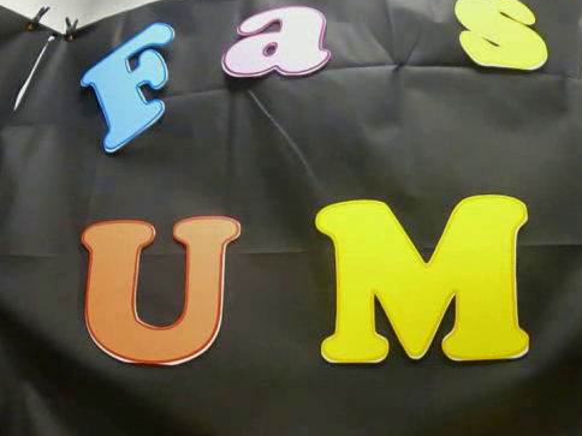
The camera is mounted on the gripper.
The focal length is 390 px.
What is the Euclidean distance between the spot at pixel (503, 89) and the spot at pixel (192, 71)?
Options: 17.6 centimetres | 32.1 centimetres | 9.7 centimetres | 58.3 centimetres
58.3 centimetres
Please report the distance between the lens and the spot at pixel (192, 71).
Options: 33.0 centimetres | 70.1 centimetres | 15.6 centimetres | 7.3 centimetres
70.1 centimetres
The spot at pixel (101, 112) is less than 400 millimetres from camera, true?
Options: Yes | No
No
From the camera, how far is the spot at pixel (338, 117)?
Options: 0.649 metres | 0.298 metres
0.649 metres
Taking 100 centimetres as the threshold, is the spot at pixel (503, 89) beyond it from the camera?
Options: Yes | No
No
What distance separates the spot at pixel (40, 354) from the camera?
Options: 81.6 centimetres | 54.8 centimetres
54.8 centimetres
